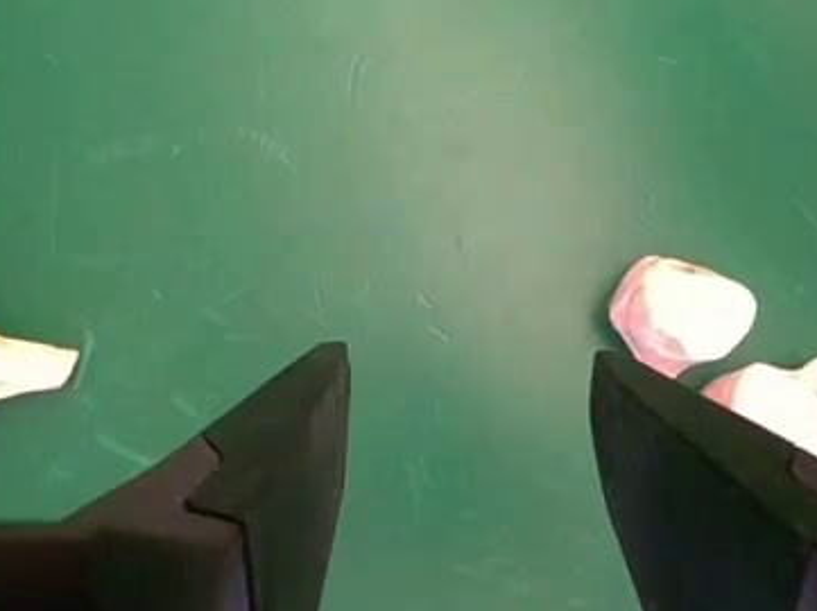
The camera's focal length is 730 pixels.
Q1. side-to-side offset of the small white garlic bulb @ (775, 394) from fingertips
[A] right by 3 in
[B] left by 3 in
A1. [A] right by 3 in

